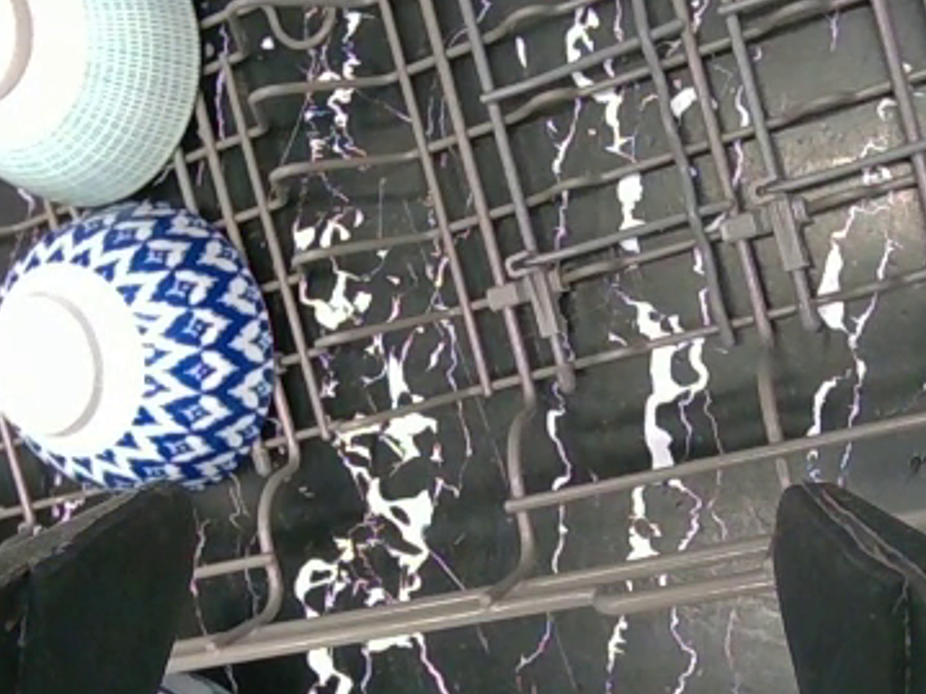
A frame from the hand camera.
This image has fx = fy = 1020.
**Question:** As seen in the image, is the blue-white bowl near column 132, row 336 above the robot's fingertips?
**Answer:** Yes.

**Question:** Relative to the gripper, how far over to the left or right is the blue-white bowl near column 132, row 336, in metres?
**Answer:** 0.128 metres to the left.

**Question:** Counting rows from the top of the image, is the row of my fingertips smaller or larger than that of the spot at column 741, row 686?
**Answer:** Smaller.

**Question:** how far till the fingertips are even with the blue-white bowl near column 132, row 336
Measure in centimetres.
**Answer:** 15.3 centimetres.

